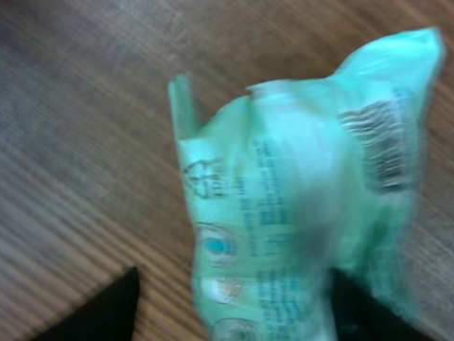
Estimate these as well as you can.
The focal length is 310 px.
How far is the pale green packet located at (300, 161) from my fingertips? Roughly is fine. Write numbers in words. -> four centimetres
